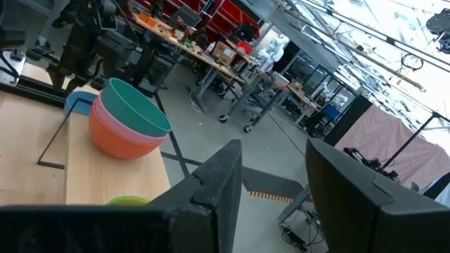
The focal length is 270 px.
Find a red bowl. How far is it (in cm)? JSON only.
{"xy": [116, 146], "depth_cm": 47.1}
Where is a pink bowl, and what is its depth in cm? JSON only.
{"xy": [128, 133], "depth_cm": 45.9}
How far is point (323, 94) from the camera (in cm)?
534.2
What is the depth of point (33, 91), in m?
0.718
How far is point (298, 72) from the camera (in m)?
5.457
